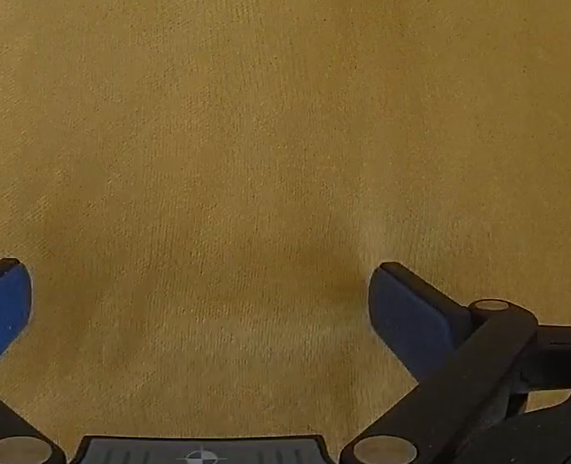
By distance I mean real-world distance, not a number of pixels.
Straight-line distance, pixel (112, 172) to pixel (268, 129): 4.3 centimetres.
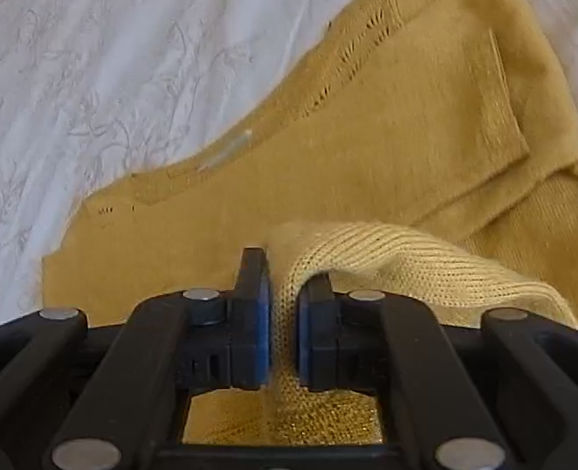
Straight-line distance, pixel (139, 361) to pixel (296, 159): 31.4 centimetres.
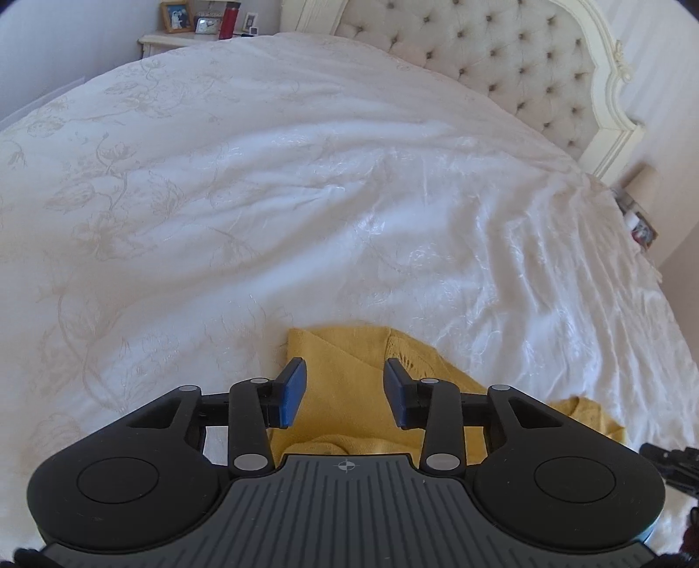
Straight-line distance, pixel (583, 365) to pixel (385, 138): 48.6 centimetres.
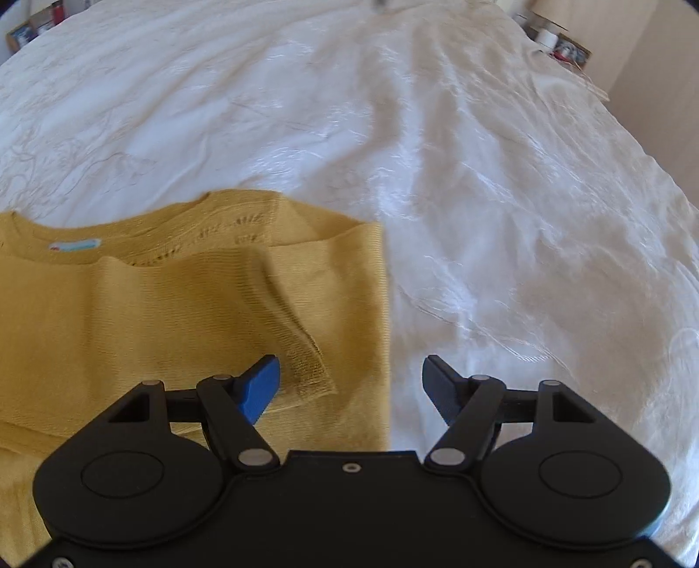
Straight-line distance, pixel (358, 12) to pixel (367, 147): 54.0 centimetres.
